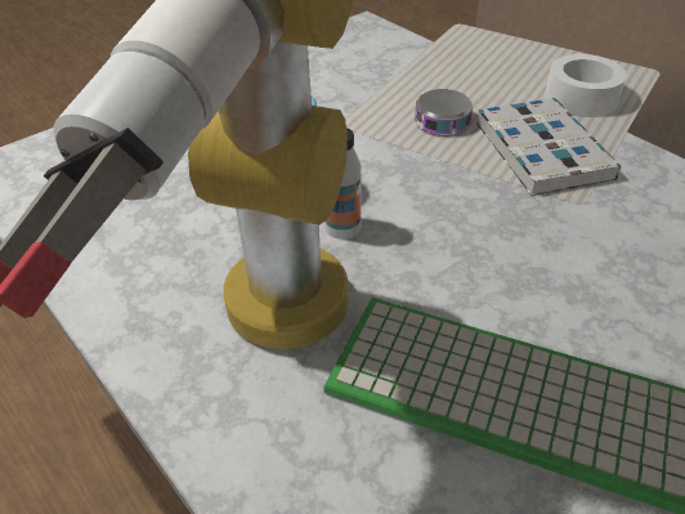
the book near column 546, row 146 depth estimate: 91.7 cm
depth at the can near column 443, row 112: 96.4 cm
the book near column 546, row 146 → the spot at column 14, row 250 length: 74.7 cm
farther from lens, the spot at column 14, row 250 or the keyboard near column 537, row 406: The keyboard near column 537, row 406
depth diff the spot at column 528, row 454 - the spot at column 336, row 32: 10.2 cm
